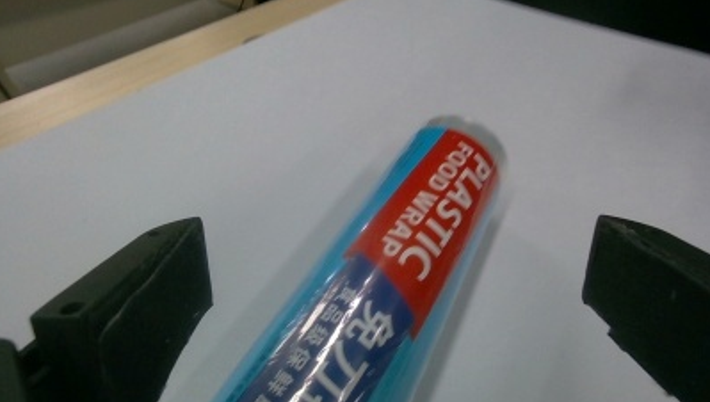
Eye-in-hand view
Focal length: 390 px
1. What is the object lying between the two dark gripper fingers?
a roll of plastic food wrap
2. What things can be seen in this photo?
plastic wrap roll, white surface, wooden edge, two black gripper fingers
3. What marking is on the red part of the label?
It has the words "PLASTIC FOOD WRAP" printed in white capital letters.
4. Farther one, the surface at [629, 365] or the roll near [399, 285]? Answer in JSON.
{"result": "surface at [629, 365]"}
